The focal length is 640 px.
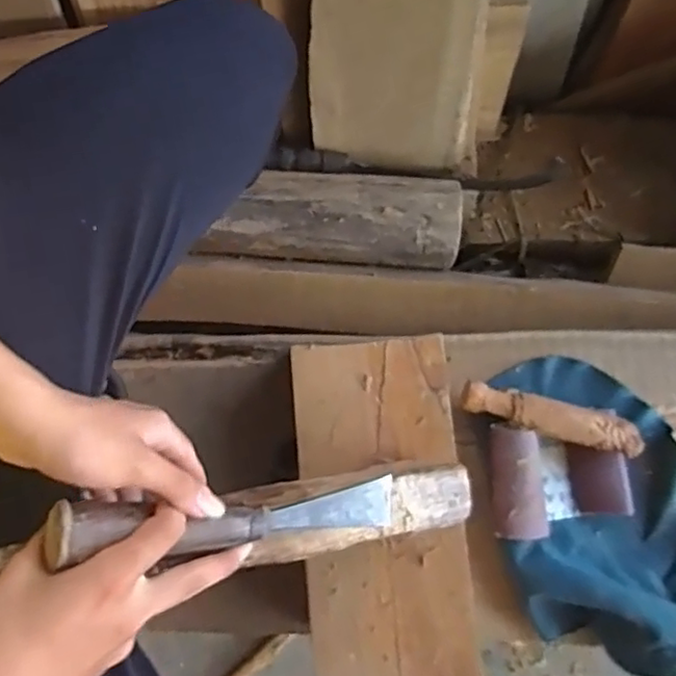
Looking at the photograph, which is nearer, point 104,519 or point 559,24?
point 104,519

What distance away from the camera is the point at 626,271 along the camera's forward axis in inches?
34.39

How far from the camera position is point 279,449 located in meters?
0.717

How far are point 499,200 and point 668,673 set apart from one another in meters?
0.590

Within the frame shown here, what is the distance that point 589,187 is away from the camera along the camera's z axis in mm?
970

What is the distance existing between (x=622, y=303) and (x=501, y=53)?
0.344m

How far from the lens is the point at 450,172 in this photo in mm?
842

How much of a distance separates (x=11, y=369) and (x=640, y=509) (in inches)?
25.46

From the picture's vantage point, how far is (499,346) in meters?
0.735

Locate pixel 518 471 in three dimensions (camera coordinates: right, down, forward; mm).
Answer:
(177, 126, 684)

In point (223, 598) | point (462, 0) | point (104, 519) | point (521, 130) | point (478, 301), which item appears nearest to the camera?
point (104, 519)

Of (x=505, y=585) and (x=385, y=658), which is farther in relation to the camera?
(x=505, y=585)

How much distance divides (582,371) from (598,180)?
381mm

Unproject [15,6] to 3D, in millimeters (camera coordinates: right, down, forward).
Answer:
(-375, -383, 669)

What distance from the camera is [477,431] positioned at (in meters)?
0.749

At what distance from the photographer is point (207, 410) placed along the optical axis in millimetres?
728

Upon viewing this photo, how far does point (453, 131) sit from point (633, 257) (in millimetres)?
298

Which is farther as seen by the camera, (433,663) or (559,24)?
(559,24)

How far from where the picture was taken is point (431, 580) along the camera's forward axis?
0.619 meters

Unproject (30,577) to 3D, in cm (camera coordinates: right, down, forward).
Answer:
(-17.0, 12.9, 36.7)

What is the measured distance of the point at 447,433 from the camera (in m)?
0.623

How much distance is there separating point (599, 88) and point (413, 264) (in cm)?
41.2

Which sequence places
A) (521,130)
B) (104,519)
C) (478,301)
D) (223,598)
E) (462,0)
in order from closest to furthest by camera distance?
1. (104,519)
2. (462,0)
3. (223,598)
4. (478,301)
5. (521,130)
